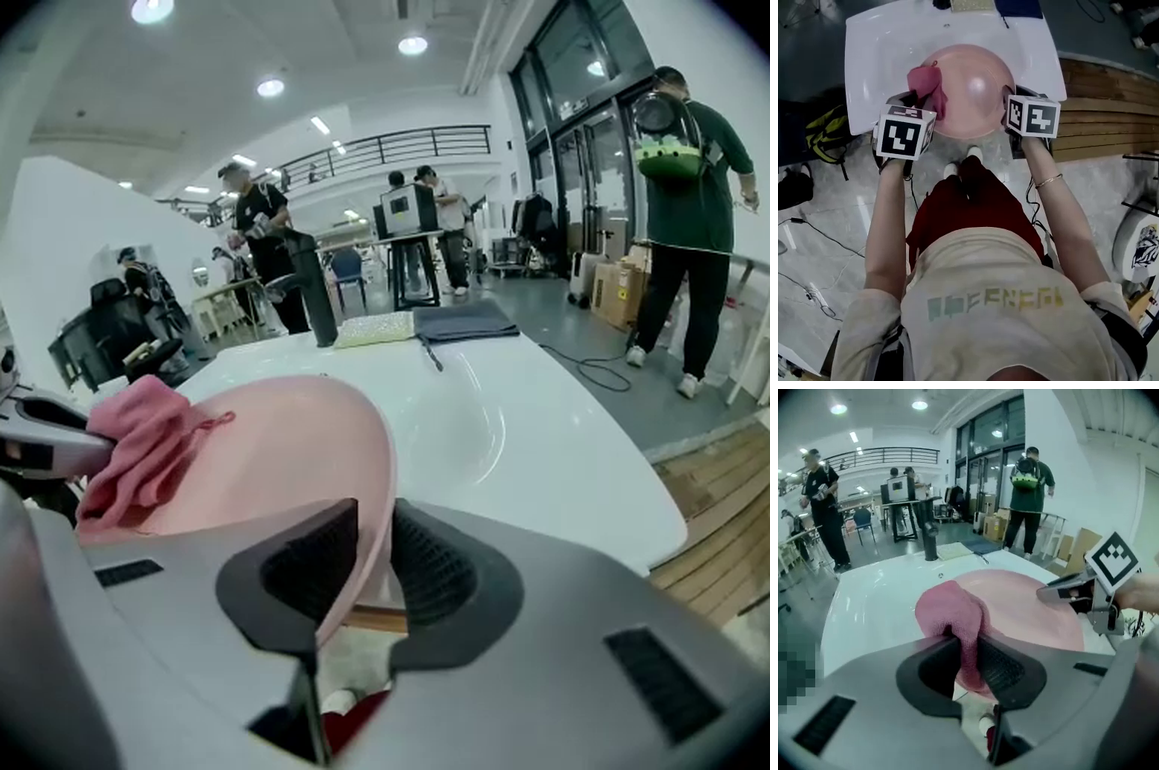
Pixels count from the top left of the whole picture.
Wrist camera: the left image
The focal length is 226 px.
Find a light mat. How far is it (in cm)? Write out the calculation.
Pixel: (376, 328)
Endpoints: (339, 333), (413, 324)
Span in the image = sqrt((413 - 339)**2 + (333 - 324)**2) = 75 px
Physical span ~ 12.4 cm
Depth = focal length * physical span / span in the image = 226 * 12.4 / 75 = 37.4 cm
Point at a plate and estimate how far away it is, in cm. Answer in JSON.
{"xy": [262, 483], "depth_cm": 15.9}
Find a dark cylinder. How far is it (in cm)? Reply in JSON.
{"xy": [316, 293], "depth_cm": 33.5}
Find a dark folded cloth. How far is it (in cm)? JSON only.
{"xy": [468, 319], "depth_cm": 32.8}
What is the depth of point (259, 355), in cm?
42.1
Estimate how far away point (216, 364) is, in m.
0.44
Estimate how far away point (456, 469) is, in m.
0.15
